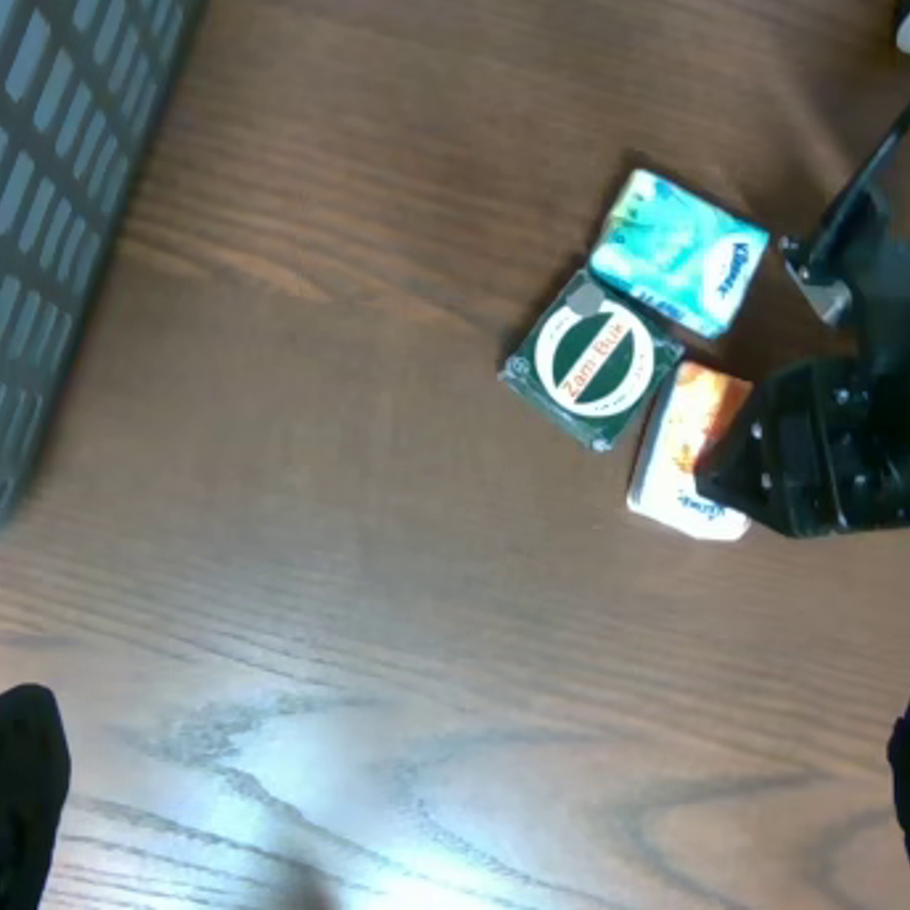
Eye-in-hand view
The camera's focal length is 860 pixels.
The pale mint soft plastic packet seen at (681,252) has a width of 0.070 m.
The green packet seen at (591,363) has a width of 0.062 m.
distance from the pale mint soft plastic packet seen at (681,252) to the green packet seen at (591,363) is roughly 0.067 m
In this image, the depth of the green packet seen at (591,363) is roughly 0.401 m.
